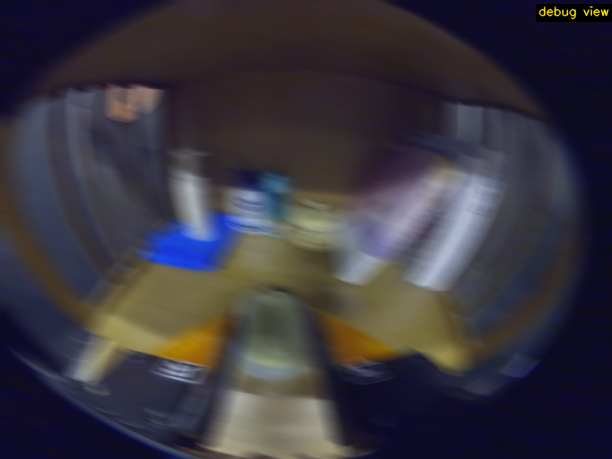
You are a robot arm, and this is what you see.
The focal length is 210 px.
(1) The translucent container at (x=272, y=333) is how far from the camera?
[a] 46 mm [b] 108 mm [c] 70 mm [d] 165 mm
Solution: [d] 165 mm
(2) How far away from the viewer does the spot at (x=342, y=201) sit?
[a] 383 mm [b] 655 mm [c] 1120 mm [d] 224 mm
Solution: [a] 383 mm
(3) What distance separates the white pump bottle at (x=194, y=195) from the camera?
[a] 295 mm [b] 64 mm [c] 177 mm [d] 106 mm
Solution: [a] 295 mm
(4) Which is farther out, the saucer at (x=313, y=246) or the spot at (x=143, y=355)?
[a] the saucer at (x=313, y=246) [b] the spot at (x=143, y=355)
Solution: [a] the saucer at (x=313, y=246)
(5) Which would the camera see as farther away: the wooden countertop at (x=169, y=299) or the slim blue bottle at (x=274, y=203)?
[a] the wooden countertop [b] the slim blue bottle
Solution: [b] the slim blue bottle
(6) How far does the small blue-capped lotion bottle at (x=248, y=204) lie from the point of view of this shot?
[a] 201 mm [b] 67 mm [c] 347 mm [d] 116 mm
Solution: [c] 347 mm
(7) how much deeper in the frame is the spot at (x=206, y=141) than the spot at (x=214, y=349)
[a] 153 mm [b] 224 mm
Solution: [b] 224 mm
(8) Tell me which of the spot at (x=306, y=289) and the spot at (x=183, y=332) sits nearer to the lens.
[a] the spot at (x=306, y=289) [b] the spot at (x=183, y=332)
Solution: [b] the spot at (x=183, y=332)
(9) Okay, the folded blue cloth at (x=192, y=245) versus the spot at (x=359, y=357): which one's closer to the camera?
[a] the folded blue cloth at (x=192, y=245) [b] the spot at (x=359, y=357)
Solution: [b] the spot at (x=359, y=357)
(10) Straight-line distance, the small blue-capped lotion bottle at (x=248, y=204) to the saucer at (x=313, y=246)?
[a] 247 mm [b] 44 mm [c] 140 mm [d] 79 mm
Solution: [c] 140 mm
